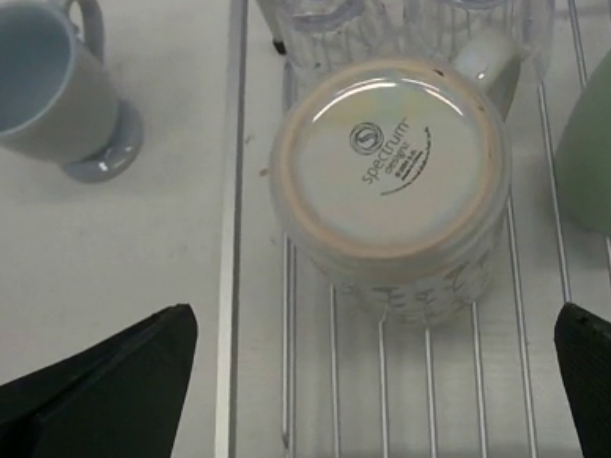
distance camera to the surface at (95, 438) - 103mm
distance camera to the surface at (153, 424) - 127mm
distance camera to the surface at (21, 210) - 448mm
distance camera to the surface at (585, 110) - 250mm
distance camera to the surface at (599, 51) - 375mm
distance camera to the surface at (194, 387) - 379mm
